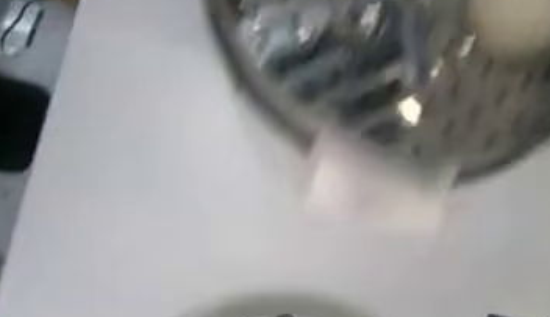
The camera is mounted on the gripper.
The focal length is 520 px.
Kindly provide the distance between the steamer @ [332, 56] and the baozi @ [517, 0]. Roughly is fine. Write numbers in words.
thirteen centimetres
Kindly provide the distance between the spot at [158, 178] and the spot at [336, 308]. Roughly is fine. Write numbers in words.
twenty centimetres
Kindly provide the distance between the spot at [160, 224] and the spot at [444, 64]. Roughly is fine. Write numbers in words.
twenty-eight centimetres
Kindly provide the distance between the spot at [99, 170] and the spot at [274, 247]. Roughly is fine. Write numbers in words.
seventeen centimetres
